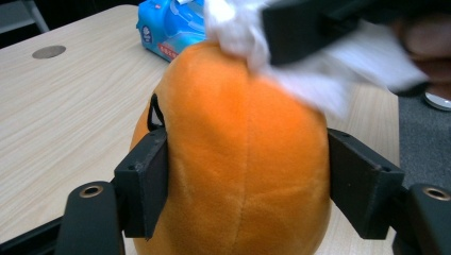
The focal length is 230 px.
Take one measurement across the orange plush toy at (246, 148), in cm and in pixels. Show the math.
True size ≈ 5.8 cm
Endpoints: (167, 148), (327, 148)
Size in the image = 327 − 167 = 160 px
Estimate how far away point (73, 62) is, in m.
0.35
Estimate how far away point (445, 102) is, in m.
1.19
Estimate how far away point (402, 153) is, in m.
0.99
